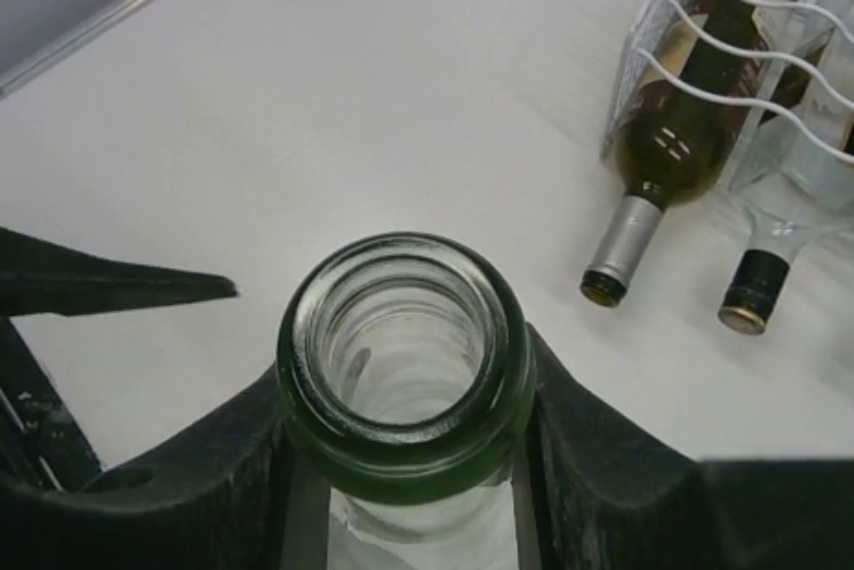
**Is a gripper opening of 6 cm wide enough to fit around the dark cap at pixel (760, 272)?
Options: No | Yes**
Yes

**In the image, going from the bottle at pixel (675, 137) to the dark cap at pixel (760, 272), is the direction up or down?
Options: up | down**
down

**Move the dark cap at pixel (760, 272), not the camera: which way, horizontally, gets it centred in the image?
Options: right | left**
left

